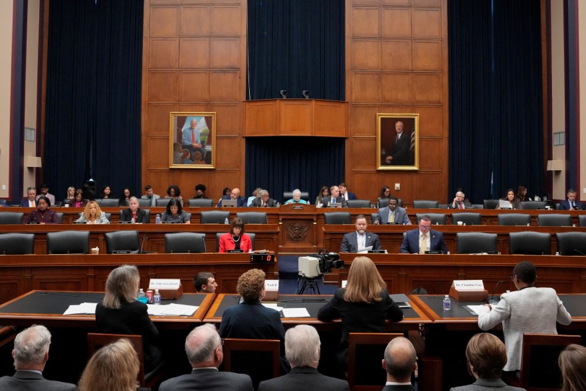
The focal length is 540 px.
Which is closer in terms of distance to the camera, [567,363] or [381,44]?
[567,363]

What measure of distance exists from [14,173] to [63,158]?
1888 millimetres

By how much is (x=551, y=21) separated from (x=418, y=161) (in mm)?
4998

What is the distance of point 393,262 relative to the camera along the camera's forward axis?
623cm

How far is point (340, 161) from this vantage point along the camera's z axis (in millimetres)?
13949

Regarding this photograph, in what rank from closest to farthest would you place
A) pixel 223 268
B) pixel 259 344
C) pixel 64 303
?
pixel 259 344 < pixel 64 303 < pixel 223 268

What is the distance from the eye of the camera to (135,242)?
703cm

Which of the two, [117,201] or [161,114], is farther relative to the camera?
[161,114]

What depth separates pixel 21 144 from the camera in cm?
1257

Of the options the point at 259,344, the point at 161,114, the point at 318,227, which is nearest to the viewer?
the point at 259,344

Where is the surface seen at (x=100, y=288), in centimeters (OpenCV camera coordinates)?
(-210, 101, 592)

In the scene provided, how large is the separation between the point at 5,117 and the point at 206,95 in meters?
4.67

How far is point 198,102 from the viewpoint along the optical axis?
1383cm

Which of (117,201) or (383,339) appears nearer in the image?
(383,339)

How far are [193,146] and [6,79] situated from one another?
4.49 metres

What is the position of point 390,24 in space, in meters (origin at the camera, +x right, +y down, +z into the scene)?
(2.51, -4.39, 13.89)

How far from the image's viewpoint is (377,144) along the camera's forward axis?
13.8 m

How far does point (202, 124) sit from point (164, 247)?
678 cm

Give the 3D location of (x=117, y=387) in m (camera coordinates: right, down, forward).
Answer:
(-0.80, 0.87, 2.48)

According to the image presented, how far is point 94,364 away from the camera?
2521 mm

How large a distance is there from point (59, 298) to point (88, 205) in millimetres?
4136

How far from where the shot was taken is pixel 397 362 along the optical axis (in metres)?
2.63

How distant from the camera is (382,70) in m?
13.9
